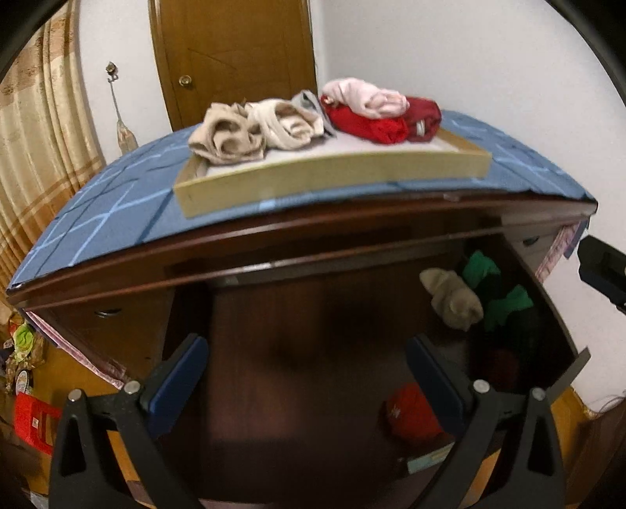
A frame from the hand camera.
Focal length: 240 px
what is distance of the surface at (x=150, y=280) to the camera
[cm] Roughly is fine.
About 19cm.
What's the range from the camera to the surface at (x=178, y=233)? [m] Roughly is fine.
0.16m, roughly.
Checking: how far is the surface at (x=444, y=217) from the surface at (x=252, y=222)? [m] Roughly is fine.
About 0.16m.
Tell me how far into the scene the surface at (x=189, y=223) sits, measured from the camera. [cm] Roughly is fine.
17cm, roughly.
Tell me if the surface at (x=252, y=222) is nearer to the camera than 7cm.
no
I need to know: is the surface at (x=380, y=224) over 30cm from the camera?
no
